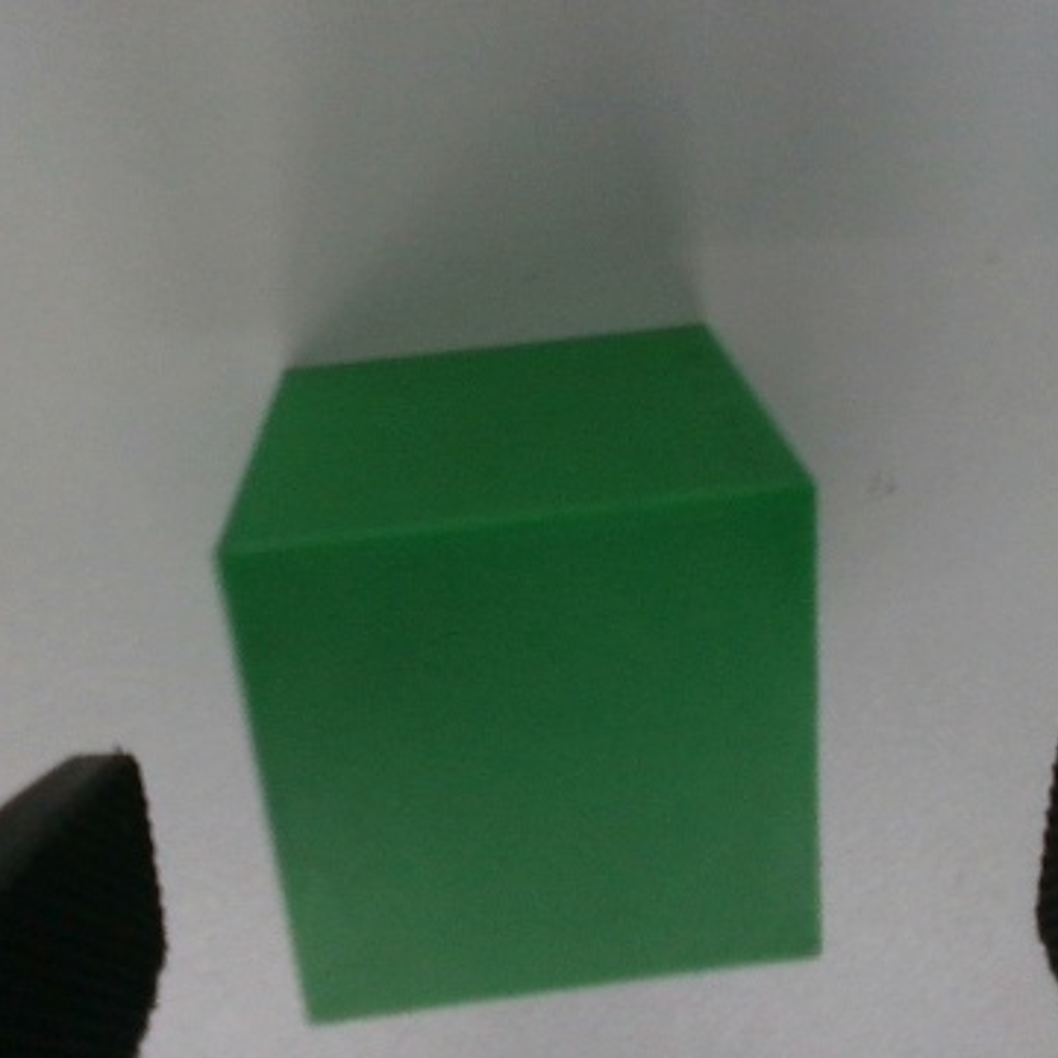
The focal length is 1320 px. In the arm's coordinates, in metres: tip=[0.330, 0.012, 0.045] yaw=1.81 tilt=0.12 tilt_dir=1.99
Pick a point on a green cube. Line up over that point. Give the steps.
Green cube: at (530, 674)
Where the gripper would land: (618, 894)
Offset right in the picture ≈ -0.008 m
Offset up in the picture ≈ 0.025 m
Picture right, in the arm's axes = (cos(yaw), sin(yaw)) = (cos(1.81), sin(1.81)) = (-0.237, 0.972)
Picture up, in the arm's axes = (-sin(yaw), cos(yaw)) = (-0.972, -0.237)
Move = offset right · picture right + offset up · picture up = -0.008 · (-0.237, 0.972) + 0.025 · (-0.972, -0.237) = (-0.022, -0.014) m
Target = tip + move = (0.330, 0.012) + (-0.022, -0.014) = (0.308, -0.002) m
Length of the move = √((-0.022)² + (-0.014)²) = 0.026 m
Lined up to begin with (within 0.02 m)? 0.026 ≥ 0.02, so no
